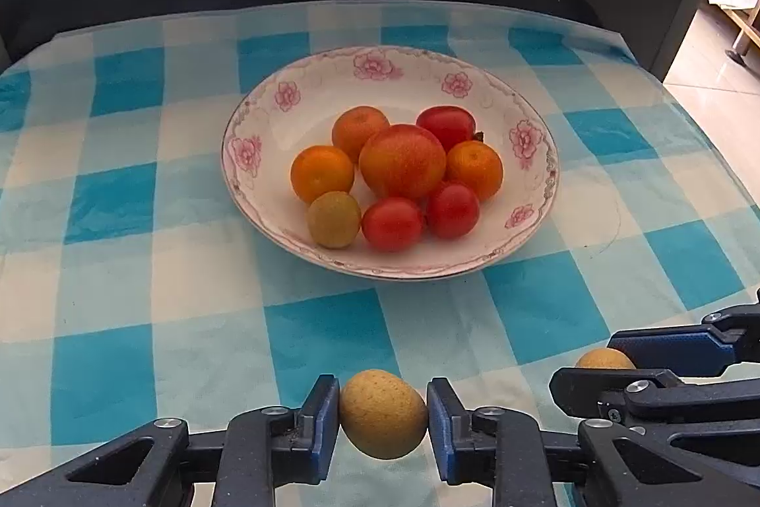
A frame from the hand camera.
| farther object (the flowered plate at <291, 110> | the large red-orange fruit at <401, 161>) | the flowered plate |
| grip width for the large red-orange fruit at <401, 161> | 43 mm |
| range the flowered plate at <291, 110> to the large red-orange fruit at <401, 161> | 96 mm |
